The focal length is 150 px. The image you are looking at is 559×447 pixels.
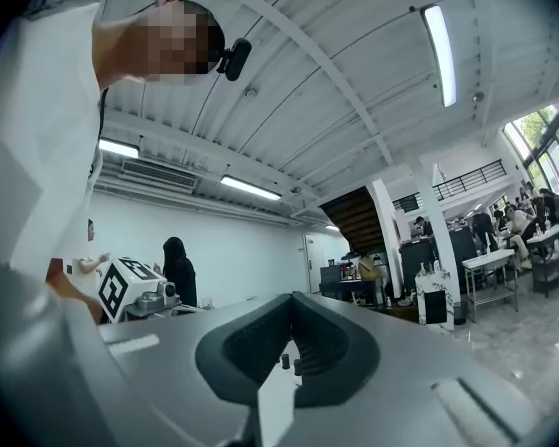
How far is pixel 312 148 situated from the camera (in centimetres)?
215.5

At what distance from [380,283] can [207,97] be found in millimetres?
3418

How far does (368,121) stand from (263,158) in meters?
1.629

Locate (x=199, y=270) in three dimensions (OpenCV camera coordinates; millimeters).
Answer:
(-1630, 948, 2835)

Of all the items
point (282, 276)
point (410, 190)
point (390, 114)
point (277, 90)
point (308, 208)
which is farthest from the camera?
point (410, 190)

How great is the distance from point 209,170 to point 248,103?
1433mm

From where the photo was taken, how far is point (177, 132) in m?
1.585

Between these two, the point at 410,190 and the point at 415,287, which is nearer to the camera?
the point at 415,287

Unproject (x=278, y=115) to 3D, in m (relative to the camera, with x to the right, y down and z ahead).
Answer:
(-0.034, -1.311, 1.599)

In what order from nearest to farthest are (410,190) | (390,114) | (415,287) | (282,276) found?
(390,114), (415,287), (282,276), (410,190)

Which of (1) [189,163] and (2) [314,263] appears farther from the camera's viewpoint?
(2) [314,263]

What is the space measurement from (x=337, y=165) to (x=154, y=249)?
3.768 meters

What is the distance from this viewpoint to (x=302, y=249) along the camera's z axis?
4.796 metres

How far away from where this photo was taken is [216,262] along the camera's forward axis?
3098 millimetres

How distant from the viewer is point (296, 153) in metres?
2.263

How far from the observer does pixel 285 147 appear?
6.997 feet

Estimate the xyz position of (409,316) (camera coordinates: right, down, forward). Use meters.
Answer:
(1.971, 1.467, 1.619)

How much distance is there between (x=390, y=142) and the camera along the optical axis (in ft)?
6.292

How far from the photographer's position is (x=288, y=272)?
4200 millimetres

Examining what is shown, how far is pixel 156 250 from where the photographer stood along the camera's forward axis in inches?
95.69

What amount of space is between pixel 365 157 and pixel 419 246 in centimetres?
182.5

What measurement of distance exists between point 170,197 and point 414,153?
14.482 feet

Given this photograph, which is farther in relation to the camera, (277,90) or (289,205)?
(289,205)
